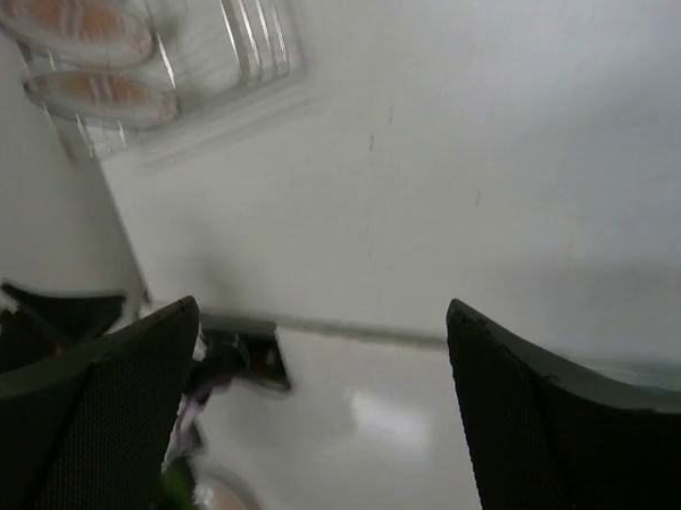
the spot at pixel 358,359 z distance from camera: 613 millimetres
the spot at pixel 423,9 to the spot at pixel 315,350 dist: 457 millimetres
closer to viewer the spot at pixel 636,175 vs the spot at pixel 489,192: The spot at pixel 636,175
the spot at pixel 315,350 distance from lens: 657 millimetres
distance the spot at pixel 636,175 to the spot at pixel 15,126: 933 millimetres
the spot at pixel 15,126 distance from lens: 780 millimetres
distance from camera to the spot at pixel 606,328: 422 millimetres
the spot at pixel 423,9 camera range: 417 millimetres
